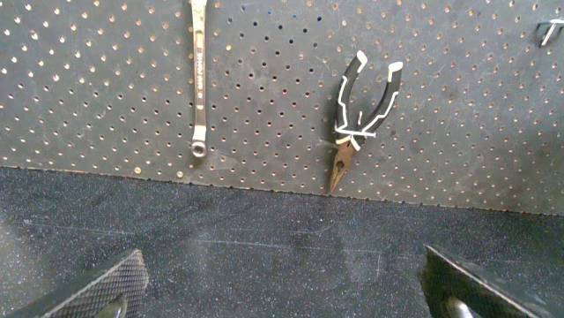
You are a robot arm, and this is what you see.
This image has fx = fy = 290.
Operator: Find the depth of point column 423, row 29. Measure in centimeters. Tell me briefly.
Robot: From where the picture was taken, point column 423, row 29 is about 29.8 cm away.
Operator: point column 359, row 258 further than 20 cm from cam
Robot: yes
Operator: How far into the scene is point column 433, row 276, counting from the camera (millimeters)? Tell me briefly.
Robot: The camera is separated from point column 433, row 276 by 91 mm.
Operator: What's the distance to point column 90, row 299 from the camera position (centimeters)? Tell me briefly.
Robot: Point column 90, row 299 appears at a camera distance of 6.9 cm.
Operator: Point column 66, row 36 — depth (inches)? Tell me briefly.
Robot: Point column 66, row 36 lies at roughly 11.4 in from the camera.
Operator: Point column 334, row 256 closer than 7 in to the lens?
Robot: no
